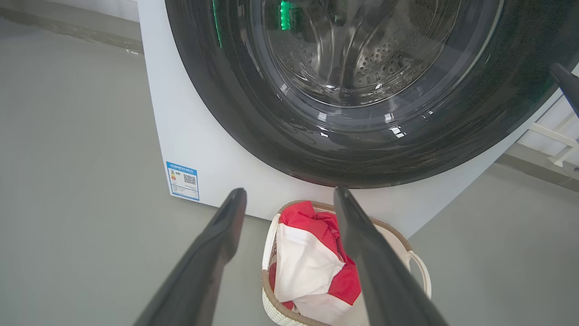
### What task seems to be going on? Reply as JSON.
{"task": "handling laundry at a washing machine"}

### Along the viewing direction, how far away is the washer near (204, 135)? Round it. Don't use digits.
forty-one centimetres

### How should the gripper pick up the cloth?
Pinch a loose fold of the fabric and lift it slowly so it doesn't snag on the container.

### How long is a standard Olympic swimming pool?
A standard Olympic swimming pool is 50 metres long.

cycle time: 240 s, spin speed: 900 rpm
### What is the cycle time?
240 s

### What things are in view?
A front-loading washing machine, a basket holding red and white fabric, a grey floor and the gripper's two dark fingers are in view.

